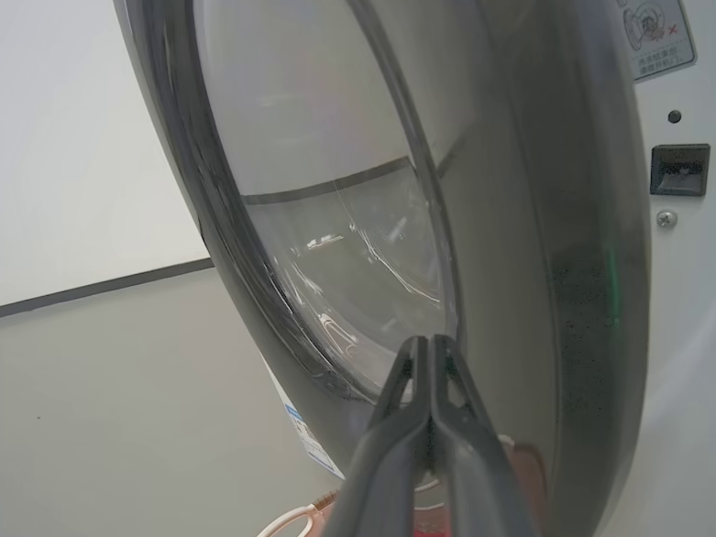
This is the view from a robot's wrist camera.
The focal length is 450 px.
Tell me the distance from the camera to point (136, 217). ~4.4 feet
Is the gap between the camera and point (98, 81) smaller than 2.4 feet? No
Between point (704, 252) and point (186, 479), how much farther out is the latter? ~1.8 feet
